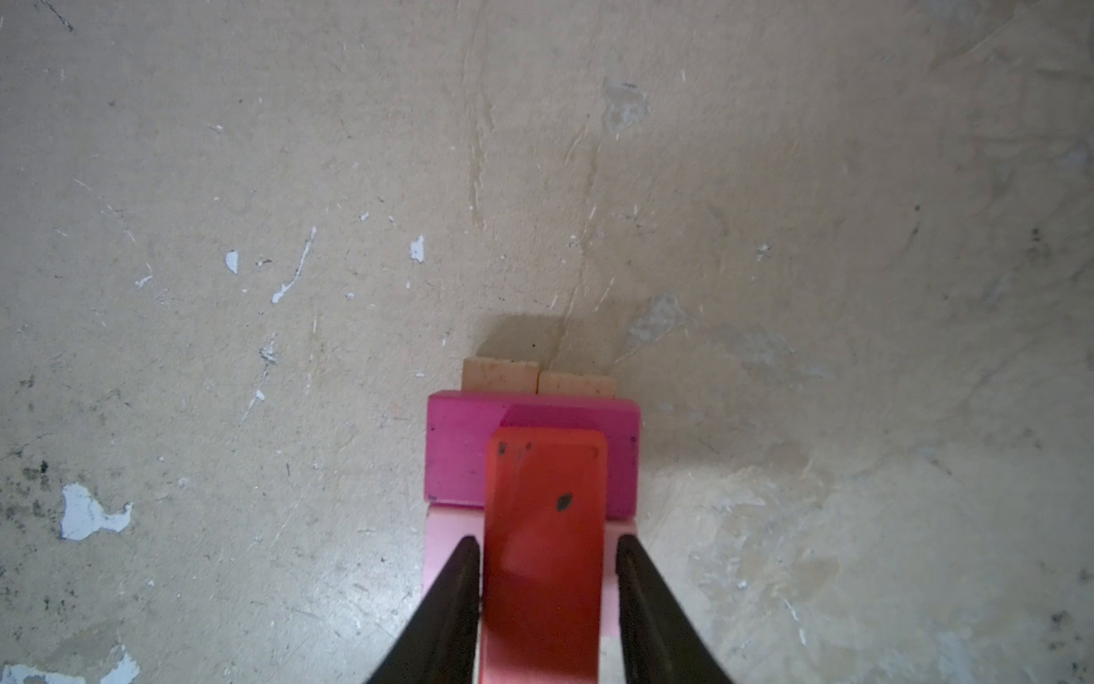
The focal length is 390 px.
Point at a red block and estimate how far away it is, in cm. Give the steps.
Pixel: (542, 520)
Edges: (483, 554), (602, 559)
Apparent size = √((602 - 483)² + (559 - 554)²) = 119 px
Physical size ≈ 2.7 cm
Distance = focal length · physical size / apparent size = 390 · 2.7 / 119 = 8.8 cm
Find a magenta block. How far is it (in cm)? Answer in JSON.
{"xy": [459, 454], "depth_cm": 10.9}
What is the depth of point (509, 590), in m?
0.087
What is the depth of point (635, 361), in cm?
13.4
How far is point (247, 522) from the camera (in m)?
0.145
